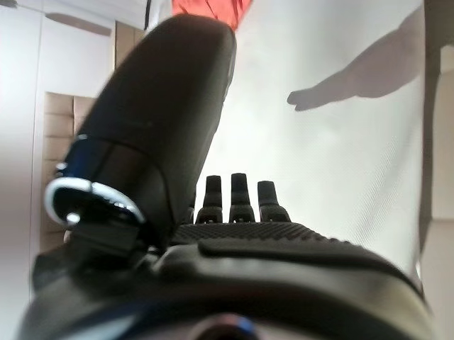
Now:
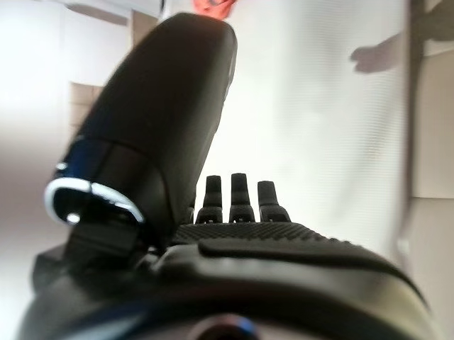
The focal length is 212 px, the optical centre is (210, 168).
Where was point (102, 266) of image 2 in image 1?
on the gripper
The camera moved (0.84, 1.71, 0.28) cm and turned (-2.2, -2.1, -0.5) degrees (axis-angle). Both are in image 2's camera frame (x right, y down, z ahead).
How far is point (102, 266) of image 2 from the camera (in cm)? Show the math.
Same point in image 1: it moves with the camera, so can't triangulate
Depth by eye ~ 5.0 cm
